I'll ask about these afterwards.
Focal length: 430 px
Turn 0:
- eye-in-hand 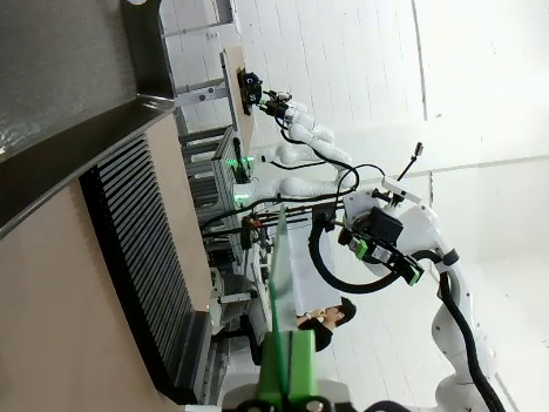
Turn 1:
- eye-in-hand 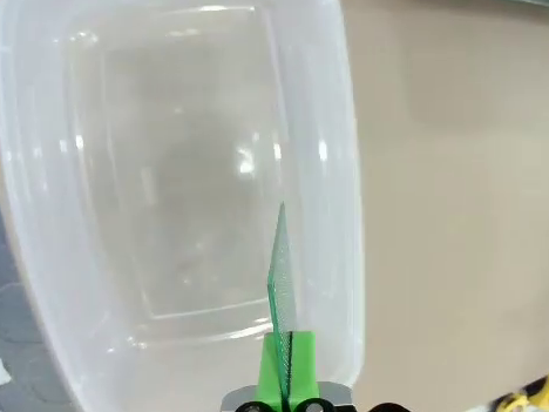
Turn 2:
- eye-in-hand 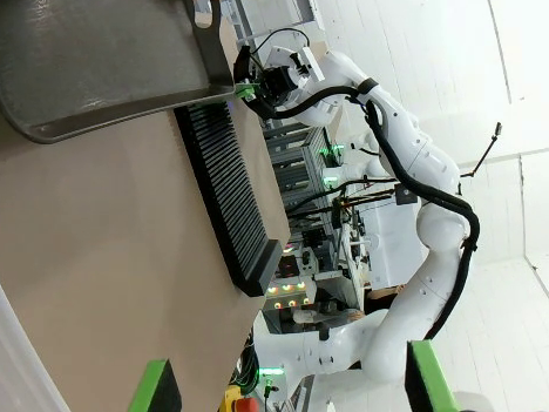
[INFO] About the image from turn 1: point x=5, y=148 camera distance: 0.22 m.
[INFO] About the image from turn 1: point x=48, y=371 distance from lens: 1.32 m.
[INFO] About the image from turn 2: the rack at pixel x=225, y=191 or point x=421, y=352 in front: Point x=421, y=352.
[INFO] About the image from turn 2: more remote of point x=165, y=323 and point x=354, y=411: Point x=354, y=411.
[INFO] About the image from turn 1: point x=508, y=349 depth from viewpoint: 0.45 m.
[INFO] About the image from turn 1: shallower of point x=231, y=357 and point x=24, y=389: Point x=231, y=357.
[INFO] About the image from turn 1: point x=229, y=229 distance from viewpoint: 0.36 m.
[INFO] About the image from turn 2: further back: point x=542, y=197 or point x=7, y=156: Point x=542, y=197.
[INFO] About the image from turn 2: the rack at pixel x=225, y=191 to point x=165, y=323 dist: 0.28 m.
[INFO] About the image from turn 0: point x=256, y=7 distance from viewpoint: 3.68 m.
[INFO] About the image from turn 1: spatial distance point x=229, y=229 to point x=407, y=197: 0.17 m.
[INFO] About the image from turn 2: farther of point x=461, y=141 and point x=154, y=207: Point x=461, y=141.
